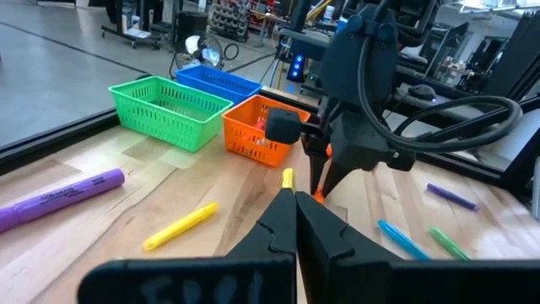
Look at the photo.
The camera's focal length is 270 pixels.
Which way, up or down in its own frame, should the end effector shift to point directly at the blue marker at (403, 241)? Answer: down
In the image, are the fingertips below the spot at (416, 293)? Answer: no
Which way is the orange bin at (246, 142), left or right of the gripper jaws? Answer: left
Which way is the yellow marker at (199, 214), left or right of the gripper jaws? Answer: left
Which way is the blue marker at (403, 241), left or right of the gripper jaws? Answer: right
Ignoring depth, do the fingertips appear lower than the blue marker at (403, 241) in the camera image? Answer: no
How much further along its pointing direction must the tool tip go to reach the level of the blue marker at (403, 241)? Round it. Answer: 18cm
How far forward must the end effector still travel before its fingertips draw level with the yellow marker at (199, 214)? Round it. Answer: 15cm
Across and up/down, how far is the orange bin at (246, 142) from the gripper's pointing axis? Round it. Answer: left by 5cm; down by 7cm
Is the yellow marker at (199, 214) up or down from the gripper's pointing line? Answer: down
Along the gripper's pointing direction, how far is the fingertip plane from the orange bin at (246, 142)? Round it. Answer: 29cm
